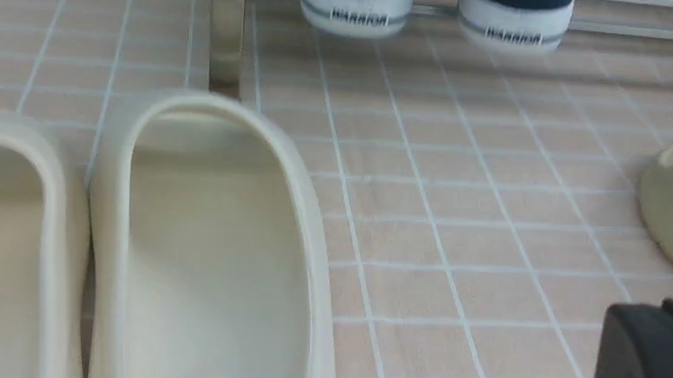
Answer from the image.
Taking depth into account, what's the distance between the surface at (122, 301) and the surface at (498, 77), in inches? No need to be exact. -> 18 inches or so.
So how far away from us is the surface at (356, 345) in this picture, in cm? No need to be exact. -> The depth is 40 centimeters.
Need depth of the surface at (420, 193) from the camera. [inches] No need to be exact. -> It's about 21 inches away.
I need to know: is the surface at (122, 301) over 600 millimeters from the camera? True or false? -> false
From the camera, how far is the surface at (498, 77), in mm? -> Looks like 693 millimeters.
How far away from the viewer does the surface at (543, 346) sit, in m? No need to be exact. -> Roughly 0.41 meters.
